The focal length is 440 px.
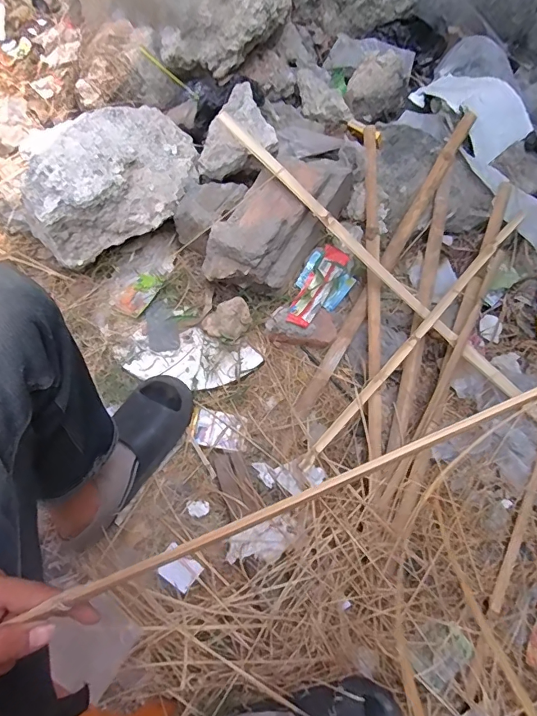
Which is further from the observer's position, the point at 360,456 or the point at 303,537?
the point at 360,456

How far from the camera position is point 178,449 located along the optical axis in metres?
0.81

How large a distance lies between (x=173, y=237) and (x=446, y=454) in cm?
69.6

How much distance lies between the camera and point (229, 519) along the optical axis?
2.492 ft

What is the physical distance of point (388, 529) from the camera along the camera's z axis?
72.7 centimetres

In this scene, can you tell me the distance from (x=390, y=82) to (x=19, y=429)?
3.541ft

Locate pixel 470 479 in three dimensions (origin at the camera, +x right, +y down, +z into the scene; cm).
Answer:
(36.1, 21.6, 78.5)

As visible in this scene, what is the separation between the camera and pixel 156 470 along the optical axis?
78.6 cm

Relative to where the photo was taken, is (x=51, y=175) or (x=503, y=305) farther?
(x=503, y=305)

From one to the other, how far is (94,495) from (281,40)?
110.5 cm

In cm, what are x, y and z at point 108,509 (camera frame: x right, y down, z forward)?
(-25.4, 24.1, 70.0)

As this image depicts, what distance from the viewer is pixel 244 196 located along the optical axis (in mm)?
859

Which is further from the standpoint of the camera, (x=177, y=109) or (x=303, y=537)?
(x=177, y=109)

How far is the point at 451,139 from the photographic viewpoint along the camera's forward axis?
97.0 cm

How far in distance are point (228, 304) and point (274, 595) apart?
51.6cm

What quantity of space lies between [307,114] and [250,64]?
6.90 inches

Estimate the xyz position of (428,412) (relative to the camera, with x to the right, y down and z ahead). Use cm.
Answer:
(28.9, 9.9, 79.3)

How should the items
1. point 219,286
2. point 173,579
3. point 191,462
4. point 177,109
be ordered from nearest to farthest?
point 173,579
point 191,462
point 219,286
point 177,109

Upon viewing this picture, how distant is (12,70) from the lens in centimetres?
110.6

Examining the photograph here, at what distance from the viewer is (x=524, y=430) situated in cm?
80.8

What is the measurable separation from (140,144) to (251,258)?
344 mm

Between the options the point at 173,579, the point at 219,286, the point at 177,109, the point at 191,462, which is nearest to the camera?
the point at 173,579

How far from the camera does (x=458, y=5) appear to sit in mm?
1146
